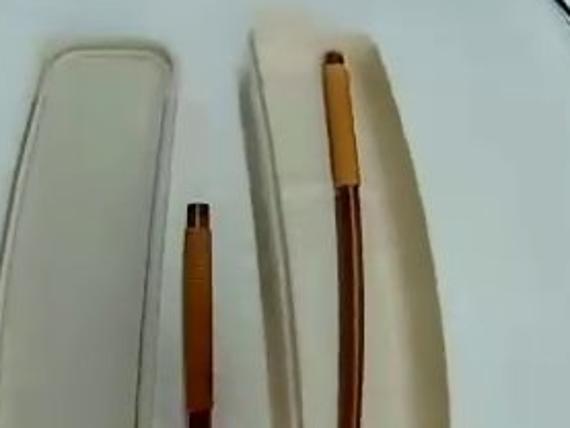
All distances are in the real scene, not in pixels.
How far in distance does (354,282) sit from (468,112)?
11.6cm

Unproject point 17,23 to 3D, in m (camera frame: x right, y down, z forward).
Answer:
(-0.113, -0.091, 0.156)

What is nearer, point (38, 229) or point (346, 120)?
point (38, 229)

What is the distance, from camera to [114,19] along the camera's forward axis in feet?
0.55

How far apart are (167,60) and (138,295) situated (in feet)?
0.31

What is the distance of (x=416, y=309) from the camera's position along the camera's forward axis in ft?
0.46

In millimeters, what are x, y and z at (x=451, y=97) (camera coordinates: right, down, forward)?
(83, -58, 199)

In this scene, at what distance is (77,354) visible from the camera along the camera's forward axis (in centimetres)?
11.7

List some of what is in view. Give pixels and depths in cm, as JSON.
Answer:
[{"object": "lighter handle", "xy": [342, 130], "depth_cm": 15.8}, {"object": "matching beige tray", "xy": [297, 245], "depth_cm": 14.3}, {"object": "slim dark-brown wooden chopstick", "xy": [198, 359], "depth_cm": 12.1}]

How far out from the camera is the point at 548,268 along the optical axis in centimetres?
18.1

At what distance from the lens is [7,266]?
0.12 metres

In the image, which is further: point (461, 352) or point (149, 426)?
point (461, 352)

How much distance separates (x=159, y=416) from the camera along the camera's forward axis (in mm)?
118

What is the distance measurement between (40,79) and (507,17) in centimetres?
28.4

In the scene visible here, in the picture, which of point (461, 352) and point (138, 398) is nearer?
point (138, 398)

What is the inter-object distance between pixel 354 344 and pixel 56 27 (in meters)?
0.17

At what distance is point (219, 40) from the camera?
0.17 meters

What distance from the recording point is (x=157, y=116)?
0.15 meters
